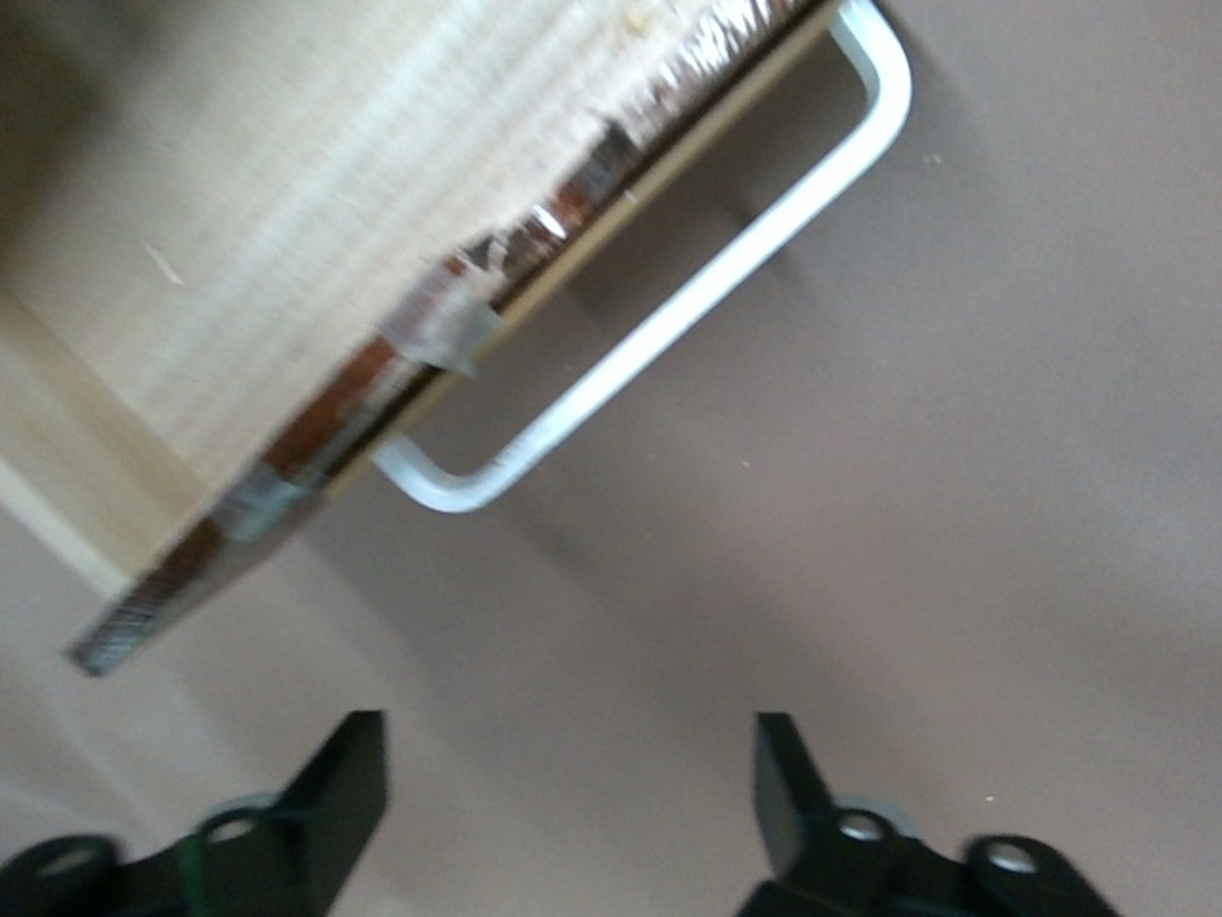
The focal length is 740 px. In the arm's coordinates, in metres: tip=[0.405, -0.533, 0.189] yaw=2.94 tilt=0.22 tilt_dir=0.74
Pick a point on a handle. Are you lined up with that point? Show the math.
Handle: pixel (863, 33)
Going straight down, the gripper lands at: (648, 489)
Error right in the image ≈ 0.063 m
Error up in the image ≈ 0.154 m
Image right, in the arm's axes = (cos(yaw), sin(yaw)) = (cos(2.94), sin(2.94)) = (-0.980, 0.200)
Image up, in the arm's axes = (-sin(yaw), cos(yaw)) = (-0.200, -0.980)
Move = error right × image right + error up × image up = 0.063 × (-0.980, 0.200) + 0.154 × (-0.200, -0.980) = (-0.093, -0.138) m
Goal = tip + move = (0.405, -0.533) + (-0.093, -0.138) = (0.312, -0.671) m
Distance to move = √((-0.093)² + (-0.138)²) = 0.166 m
Lined up (within 0.02 m)? 0.166 ≥ 0.02, so no
